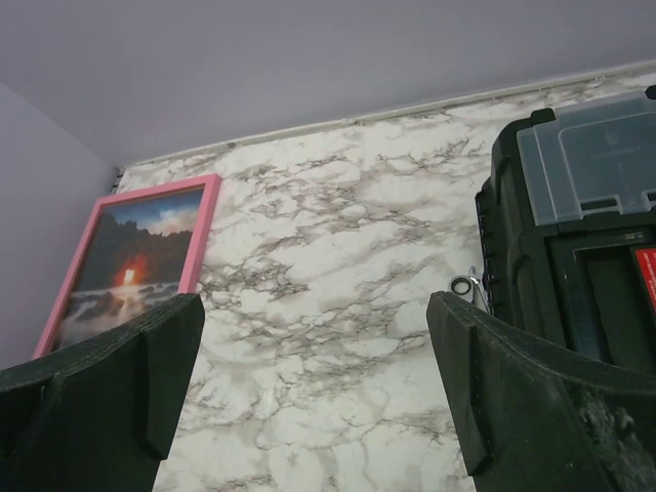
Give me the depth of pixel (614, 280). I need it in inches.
approximately 11.7in
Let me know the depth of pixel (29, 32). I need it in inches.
approximately 26.9in
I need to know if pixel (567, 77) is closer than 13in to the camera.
no
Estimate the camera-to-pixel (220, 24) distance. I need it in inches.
approximately 24.7in
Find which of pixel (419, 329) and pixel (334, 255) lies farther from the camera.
pixel (334, 255)
